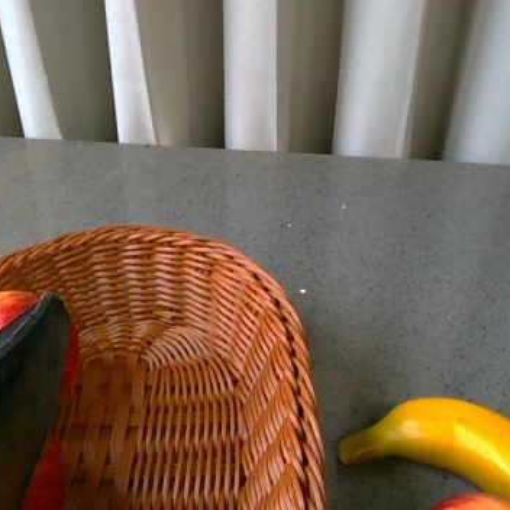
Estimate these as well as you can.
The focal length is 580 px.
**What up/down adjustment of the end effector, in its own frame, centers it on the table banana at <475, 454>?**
For the arm to point straight at the table banana at <475, 454>, its up/down shift in the gripper's frame is 215 mm down.

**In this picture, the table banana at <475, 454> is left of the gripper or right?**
Relative to the end effector, the table banana at <475, 454> falls on the right.

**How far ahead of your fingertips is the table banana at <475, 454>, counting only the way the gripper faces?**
Measured along the approach axis, the fingertips are short of the table banana at <475, 454> by 126 mm.

